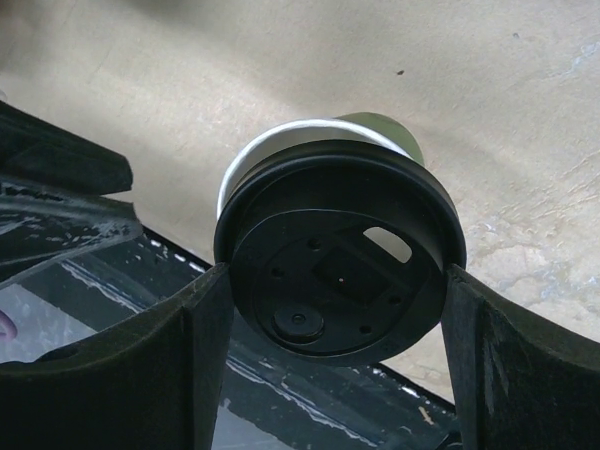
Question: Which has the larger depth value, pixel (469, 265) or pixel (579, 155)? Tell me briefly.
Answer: It would be pixel (469, 265).

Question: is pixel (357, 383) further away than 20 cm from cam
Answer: yes

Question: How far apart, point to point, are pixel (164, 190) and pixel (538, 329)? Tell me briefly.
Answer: Straight line: 27.4 cm.

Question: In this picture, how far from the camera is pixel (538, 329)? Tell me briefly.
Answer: I'd estimate 8.5 cm.

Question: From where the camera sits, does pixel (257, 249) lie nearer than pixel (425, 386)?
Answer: yes

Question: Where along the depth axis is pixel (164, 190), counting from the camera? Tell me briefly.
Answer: 31.4 cm or so.

